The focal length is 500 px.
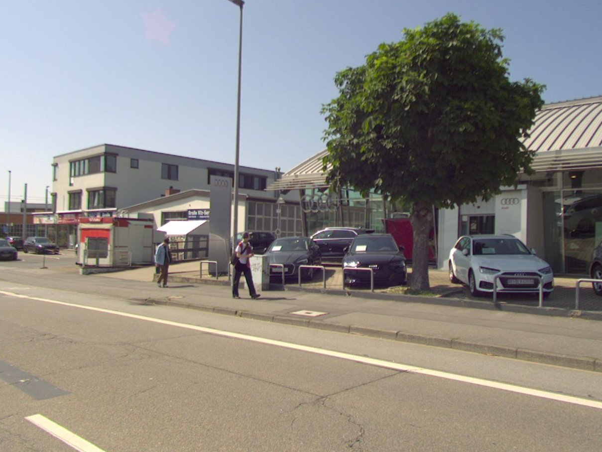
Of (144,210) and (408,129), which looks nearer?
(408,129)

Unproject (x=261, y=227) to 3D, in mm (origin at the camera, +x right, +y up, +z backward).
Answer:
(-2909, -117, -36490)

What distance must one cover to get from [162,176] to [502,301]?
172 ft

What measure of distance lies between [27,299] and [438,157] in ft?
37.7

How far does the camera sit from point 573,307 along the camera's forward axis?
956cm

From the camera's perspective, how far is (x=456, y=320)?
954cm

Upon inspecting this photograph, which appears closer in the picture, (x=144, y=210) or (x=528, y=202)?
(x=528, y=202)

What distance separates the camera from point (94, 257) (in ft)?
79.8

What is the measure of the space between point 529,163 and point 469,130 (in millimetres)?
2233

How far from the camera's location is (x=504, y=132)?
36.3 feet

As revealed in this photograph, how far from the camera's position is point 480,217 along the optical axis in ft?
72.8

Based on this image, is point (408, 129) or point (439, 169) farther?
point (439, 169)

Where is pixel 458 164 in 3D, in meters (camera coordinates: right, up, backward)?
(3.90, 1.48, -12.35)

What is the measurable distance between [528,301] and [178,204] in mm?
33900

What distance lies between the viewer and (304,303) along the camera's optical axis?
39.6 ft

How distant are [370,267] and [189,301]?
15.8 feet

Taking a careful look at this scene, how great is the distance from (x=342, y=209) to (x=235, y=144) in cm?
966

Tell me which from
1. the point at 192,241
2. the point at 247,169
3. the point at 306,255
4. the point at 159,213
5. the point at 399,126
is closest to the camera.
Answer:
the point at 399,126

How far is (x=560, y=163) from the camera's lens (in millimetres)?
16283

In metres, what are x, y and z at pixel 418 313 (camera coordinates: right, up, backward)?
(2.42, -1.75, -10.23)

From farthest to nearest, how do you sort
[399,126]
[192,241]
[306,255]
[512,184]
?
[192,241]
[306,255]
[512,184]
[399,126]

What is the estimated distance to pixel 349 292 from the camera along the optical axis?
1307 centimetres

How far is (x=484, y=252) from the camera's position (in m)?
12.5
